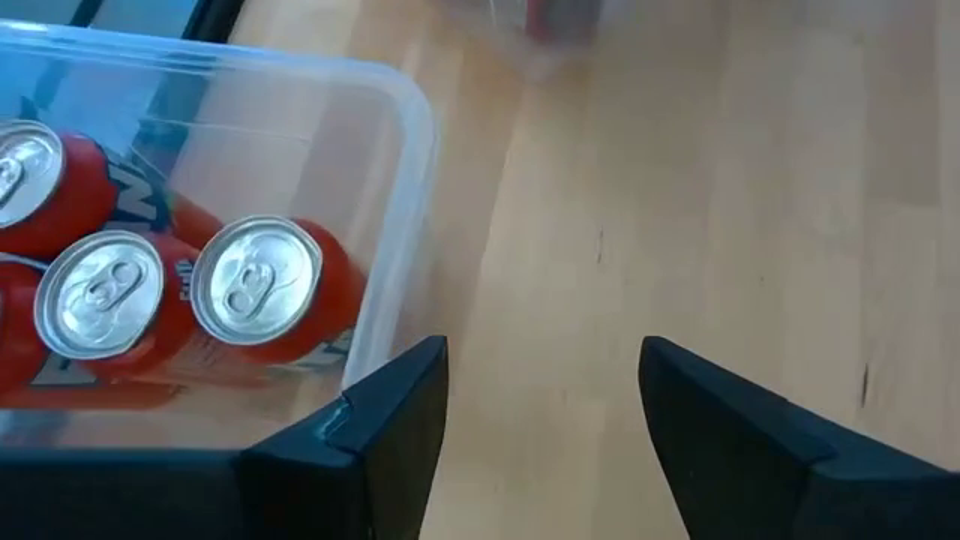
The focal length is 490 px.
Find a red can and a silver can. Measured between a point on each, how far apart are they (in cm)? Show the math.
Red can: at (278, 284), depth ~ 19.1 cm
Silver can: at (101, 284), depth ~ 19.4 cm
Difference in the image plane ~ 7.4 cm
Depth difference = 19.4 - 19.1 = 0.3 cm
Distance = sqrt(difference in the image plane**2 + depth difference**2) = sqrt(7.4**2 + 0.3**2) = 7.4 cm
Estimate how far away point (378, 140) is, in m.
0.346
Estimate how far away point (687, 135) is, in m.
0.332
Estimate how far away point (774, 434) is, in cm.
6.3
